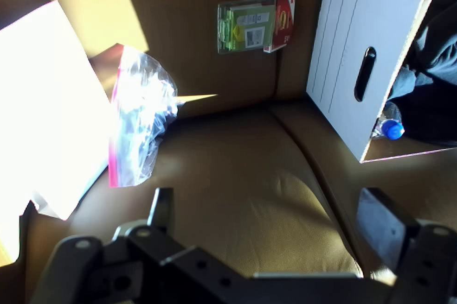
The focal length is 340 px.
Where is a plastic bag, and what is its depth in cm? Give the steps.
Location: (138, 120)
Edge pixels: (128, 186), (157, 60)
Size in pixels = √((157 − 128)² + (186 − 60)²) = 129 px
True size ≈ 25.6 cm
Distance from the camera = focal length × true size / size in pixels = 340 × 25.6 / 129 = 67.5 cm
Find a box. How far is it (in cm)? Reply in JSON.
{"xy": [341, 65], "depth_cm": 66.4}
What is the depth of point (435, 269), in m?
0.090
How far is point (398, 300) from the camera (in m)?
0.076
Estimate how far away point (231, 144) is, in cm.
76.5
